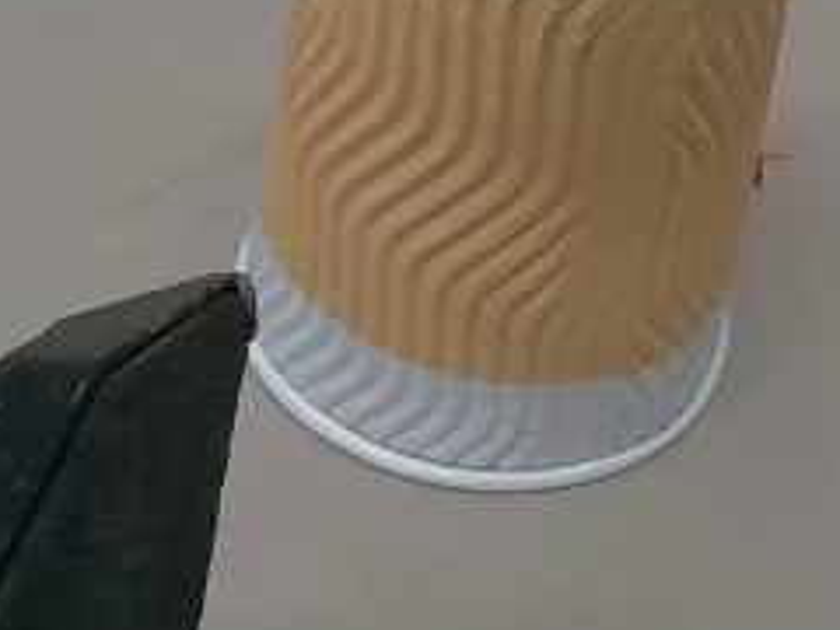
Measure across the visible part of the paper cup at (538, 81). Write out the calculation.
Real size ~ 6.0 cm
Opposite edges: (287, 33), (761, 124)
Size in the image = sqrt((761 - 287)**2 + (124 - 33)**2) = 483 px
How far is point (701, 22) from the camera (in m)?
0.158
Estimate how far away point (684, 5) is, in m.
0.154
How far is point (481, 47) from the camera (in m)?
0.152
